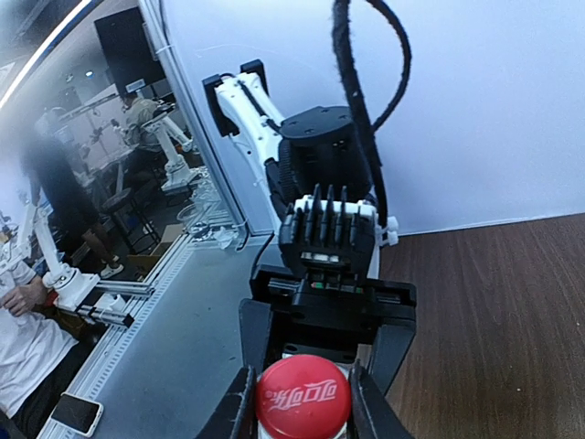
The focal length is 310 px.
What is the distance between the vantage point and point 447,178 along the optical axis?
59.2 centimetres

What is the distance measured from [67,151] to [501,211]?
3.27m

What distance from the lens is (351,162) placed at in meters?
0.20

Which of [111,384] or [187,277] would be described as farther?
[187,277]

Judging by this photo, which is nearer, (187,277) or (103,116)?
(187,277)

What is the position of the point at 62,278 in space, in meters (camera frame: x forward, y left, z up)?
(0.760, 0.729, -0.188)

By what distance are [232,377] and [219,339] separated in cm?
9.7

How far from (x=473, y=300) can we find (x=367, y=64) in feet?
1.48

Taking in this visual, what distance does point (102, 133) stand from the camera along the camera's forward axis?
299.5 cm

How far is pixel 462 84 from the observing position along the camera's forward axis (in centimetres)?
48.1

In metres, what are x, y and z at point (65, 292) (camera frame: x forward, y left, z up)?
(0.751, 0.713, -0.229)

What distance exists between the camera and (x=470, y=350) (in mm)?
376

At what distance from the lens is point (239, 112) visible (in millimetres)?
358

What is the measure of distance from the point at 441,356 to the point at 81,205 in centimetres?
289.5

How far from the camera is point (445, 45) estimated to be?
0.45 m

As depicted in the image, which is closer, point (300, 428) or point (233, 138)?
point (300, 428)

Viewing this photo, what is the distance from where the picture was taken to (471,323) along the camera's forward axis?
1.355 feet

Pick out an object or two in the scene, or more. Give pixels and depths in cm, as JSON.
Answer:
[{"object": "red round plastic screw cap", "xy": [303, 396], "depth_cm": 7.9}]
